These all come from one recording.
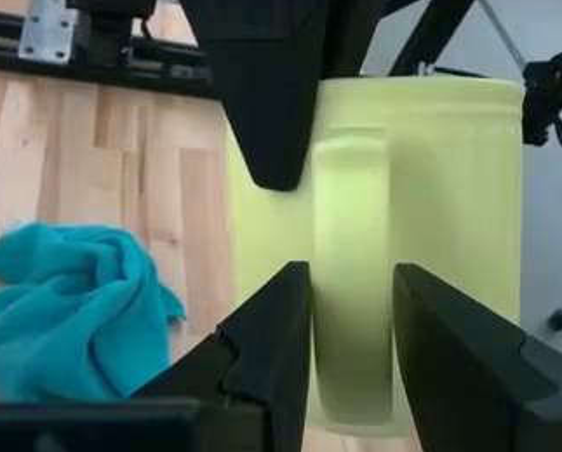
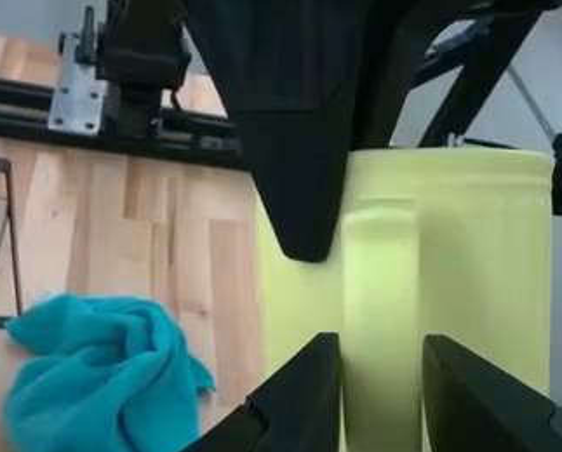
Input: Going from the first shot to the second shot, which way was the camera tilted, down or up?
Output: Up.
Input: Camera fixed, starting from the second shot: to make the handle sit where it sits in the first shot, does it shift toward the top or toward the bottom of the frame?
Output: Toward the top.
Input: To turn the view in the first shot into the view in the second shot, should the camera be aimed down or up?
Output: Up.
